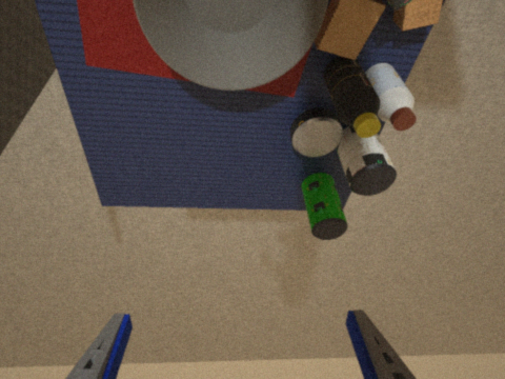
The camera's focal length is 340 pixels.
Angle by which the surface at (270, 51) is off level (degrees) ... 55 deg
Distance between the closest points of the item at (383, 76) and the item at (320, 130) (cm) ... 5.7 cm
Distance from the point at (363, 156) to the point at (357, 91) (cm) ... 13.3 cm
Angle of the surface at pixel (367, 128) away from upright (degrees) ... 90 deg
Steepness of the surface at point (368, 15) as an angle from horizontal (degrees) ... 0 deg
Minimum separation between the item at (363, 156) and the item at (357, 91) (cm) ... 7.6 cm
